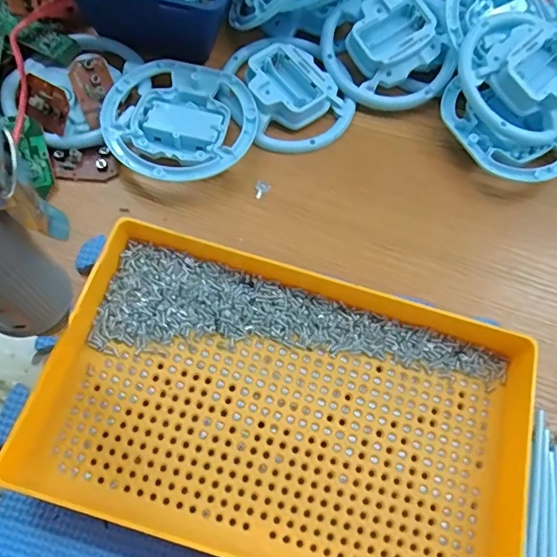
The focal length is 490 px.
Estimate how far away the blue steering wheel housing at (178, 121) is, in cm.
35.4
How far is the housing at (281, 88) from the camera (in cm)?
37.3
